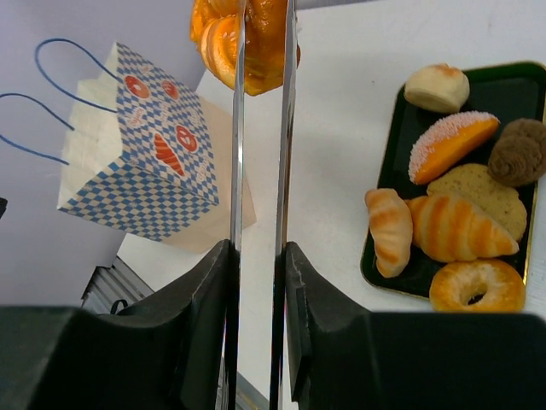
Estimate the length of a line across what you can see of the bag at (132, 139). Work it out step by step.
True span ≈ 30.9 cm
Edge pixels: (130, 232), (134, 52)
Span in the image = √((134 - 130)² + (232 - 52)²) = 180 px
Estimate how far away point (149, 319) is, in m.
0.07
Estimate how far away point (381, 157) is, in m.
0.51
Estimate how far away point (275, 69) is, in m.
0.20
